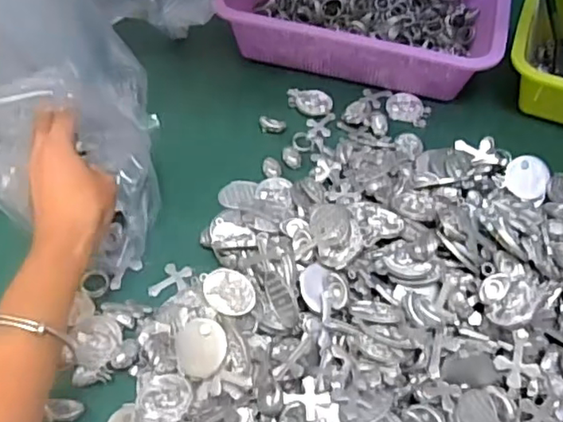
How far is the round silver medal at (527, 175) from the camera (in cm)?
53.8
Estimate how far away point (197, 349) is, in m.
0.413
